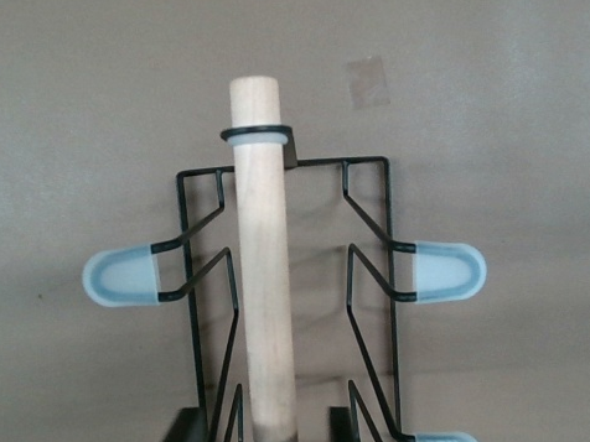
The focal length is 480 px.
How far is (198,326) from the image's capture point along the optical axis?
314 millimetres

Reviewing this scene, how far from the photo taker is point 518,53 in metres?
0.300

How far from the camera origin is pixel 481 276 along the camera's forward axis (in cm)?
15.9

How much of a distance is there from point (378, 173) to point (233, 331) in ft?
0.454

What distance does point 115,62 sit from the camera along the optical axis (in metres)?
0.305

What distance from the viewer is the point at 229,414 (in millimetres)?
318

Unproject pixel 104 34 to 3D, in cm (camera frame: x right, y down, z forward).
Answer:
(-11.8, -11.6, 30.4)

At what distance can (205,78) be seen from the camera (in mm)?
304

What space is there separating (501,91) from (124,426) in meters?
0.330

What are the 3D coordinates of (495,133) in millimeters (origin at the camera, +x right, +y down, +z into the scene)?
(125, -55, 303)

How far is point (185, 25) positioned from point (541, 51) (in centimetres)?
21.9

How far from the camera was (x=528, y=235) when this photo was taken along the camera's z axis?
0.306 metres

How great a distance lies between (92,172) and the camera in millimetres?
309

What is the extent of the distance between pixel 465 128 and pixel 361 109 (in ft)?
0.217

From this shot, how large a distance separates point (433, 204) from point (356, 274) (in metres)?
0.066

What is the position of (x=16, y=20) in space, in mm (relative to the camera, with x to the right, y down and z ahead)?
(-173, -124, 305)

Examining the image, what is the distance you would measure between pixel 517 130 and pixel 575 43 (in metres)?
0.062

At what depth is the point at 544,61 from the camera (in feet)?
0.983
